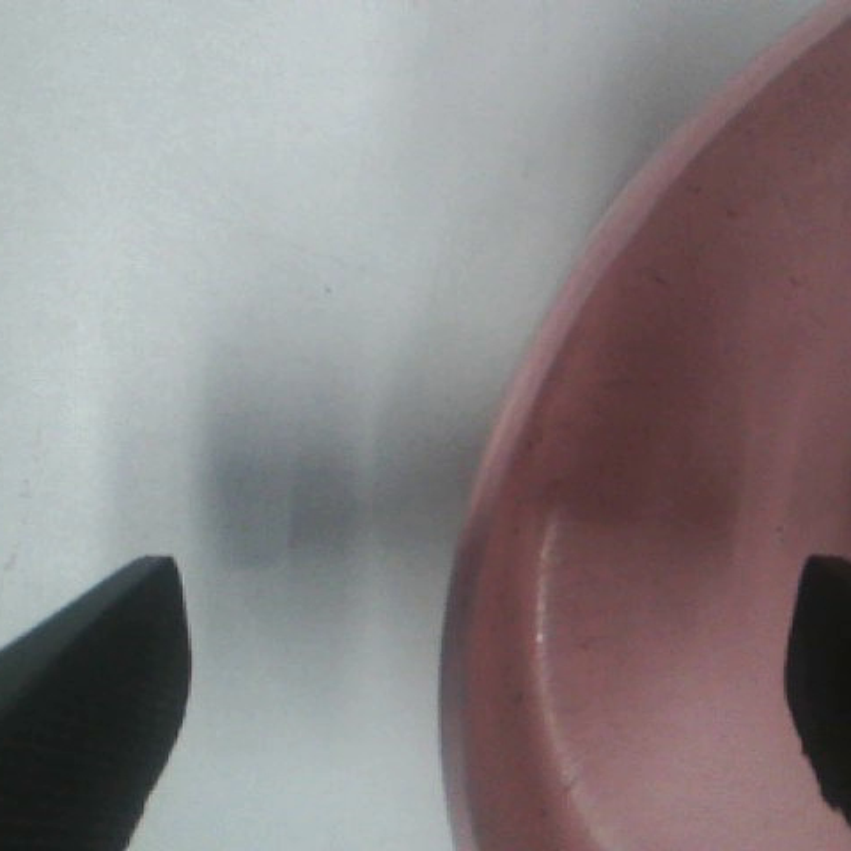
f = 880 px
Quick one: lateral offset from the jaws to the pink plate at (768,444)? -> right by 45 mm
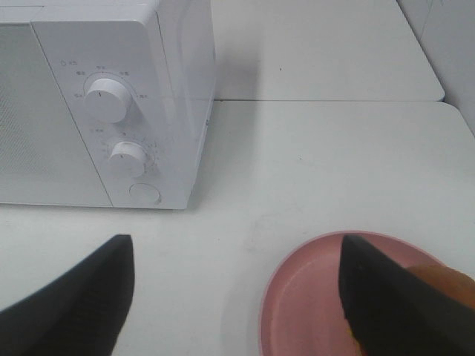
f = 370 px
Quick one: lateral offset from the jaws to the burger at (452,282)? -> right by 164 mm
